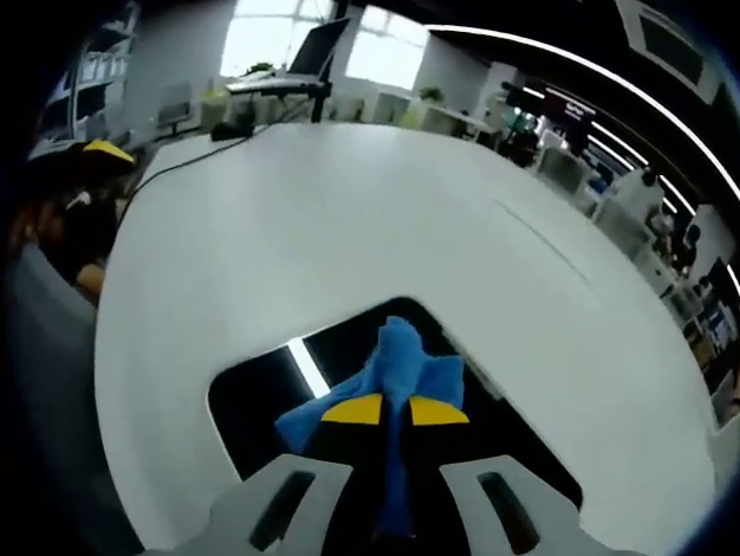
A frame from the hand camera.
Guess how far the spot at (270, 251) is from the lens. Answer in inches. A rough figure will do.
8

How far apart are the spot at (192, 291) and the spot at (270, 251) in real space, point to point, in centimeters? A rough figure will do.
7

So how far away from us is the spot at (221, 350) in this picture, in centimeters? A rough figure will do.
13

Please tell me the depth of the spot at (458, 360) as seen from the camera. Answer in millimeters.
123

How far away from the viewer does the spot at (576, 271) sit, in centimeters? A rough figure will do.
30

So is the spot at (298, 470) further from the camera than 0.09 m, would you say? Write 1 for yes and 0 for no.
0

